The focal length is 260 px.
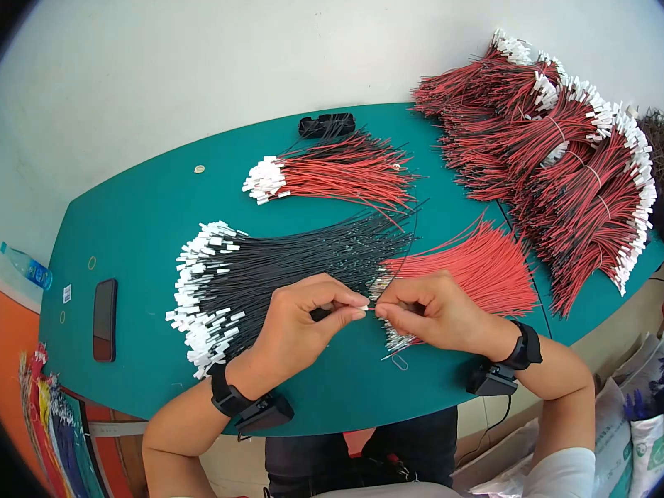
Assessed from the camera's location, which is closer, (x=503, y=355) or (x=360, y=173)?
(x=503, y=355)

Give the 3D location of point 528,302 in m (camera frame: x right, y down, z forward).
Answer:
(0.280, 0.079, 0.279)

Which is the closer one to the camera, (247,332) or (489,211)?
(247,332)

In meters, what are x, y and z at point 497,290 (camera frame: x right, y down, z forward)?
(0.217, 0.057, 0.284)

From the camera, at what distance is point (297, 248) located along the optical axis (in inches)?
13.36

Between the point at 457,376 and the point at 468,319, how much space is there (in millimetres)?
118

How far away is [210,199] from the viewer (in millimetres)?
412

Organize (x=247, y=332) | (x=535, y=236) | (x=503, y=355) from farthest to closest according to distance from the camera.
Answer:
(x=535, y=236), (x=247, y=332), (x=503, y=355)

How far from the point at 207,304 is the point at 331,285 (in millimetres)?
181

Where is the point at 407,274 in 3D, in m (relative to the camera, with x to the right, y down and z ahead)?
(0.097, 0.033, 0.317)

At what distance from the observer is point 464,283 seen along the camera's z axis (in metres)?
0.293

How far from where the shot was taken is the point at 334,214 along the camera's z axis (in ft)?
1.256

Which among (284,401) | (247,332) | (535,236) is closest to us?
(284,401)

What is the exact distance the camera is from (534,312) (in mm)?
276

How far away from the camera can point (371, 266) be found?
0.326 metres

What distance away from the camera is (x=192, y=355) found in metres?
0.269

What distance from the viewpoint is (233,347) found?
0.925 feet

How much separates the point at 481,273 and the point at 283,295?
25.6 centimetres

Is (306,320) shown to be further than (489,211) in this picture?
No

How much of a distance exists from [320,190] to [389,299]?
21.6 cm

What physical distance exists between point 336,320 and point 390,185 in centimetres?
24.3

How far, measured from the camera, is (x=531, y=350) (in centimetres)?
18.6

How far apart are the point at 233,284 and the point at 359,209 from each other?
21.2 cm
